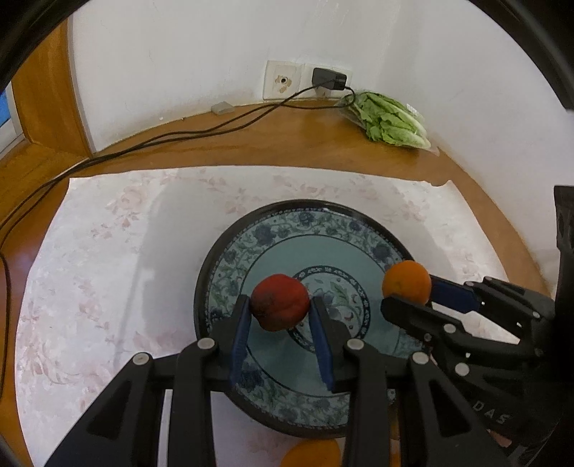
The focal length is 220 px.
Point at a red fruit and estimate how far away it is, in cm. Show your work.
Position in the image: (280, 299)
Edges: (257, 318), (303, 285)
Apparent size = sqrt((303 - 257)**2 + (318 - 285)**2) = 57 px
Real size ~ 3.0 cm
Depth = focal length * real size / apparent size = 220 * 3.0 / 57 = 11.6 cm
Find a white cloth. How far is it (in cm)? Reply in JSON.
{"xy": [112, 278], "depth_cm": 13.5}
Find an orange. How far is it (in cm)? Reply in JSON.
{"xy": [407, 279], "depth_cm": 11.9}
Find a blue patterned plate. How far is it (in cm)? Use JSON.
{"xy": [327, 245], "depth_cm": 17.6}
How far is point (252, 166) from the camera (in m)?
0.24
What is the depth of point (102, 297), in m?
0.12
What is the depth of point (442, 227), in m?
0.23
